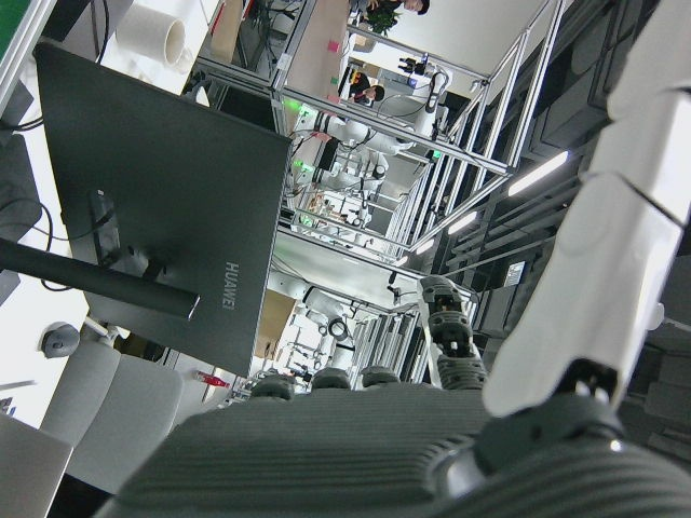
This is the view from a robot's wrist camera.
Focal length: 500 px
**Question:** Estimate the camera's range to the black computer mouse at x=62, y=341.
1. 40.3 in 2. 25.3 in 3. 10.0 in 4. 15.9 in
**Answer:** 1.

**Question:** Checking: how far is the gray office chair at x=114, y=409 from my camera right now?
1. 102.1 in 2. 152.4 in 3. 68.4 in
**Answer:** 3.

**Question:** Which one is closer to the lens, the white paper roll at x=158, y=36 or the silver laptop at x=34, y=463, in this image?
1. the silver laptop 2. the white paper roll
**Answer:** 1.

